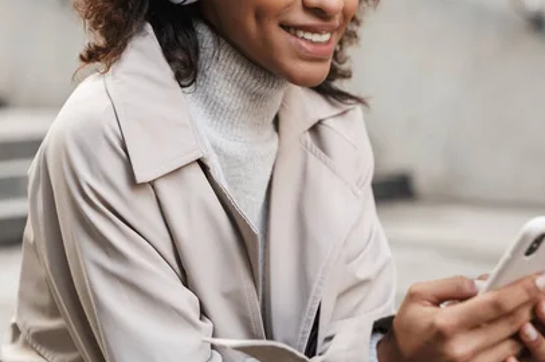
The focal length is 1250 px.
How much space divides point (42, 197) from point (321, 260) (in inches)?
17.1

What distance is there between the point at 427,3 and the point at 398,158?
3.13ft

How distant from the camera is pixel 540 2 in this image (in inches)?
269

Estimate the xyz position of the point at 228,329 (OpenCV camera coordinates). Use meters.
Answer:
(-0.06, 0.22, 1.84)

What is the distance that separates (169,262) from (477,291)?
1.68ft

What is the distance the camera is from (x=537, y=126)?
681 cm

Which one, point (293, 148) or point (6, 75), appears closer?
point (293, 148)

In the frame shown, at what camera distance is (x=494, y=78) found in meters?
7.06

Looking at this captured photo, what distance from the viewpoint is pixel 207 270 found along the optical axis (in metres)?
1.82

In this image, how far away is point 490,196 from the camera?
709 centimetres

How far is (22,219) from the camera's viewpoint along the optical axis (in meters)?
6.19

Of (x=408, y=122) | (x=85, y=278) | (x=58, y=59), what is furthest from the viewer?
(x=58, y=59)

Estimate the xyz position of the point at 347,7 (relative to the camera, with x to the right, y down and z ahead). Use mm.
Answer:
(111, -258, 1863)

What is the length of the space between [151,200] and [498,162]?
544 centimetres

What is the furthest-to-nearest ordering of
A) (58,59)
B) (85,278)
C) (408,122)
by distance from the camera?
(58,59)
(408,122)
(85,278)

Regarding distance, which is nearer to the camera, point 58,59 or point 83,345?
point 83,345

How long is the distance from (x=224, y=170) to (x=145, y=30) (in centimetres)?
25

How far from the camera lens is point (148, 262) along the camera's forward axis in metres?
1.74

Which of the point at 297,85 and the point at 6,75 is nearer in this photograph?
the point at 297,85

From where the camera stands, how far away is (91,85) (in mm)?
1838

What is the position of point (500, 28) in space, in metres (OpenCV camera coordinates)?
(1.28, -0.86, 7.05)

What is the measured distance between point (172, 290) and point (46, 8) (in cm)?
836

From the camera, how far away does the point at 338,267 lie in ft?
6.49
